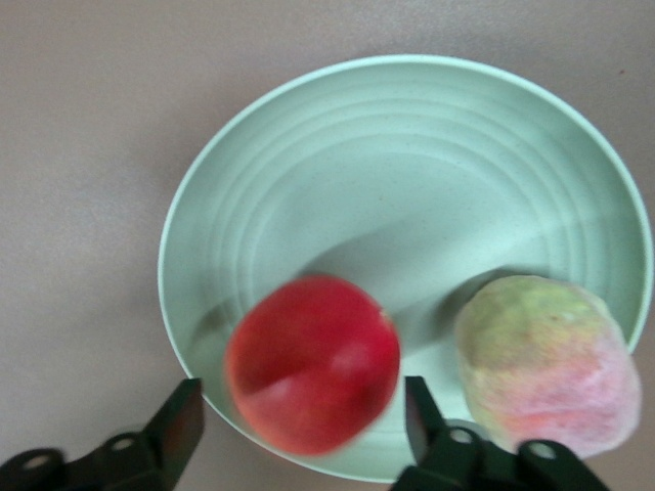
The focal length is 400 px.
Across, is the apple bigger than 5 inches? (Y/N) N.
nearer the camera? the plate or the peach The peach is closest.
Estimate the distance that separates the peach seen at (542,362) and the apple seen at (312,362). No need to be exact. approx 4 inches
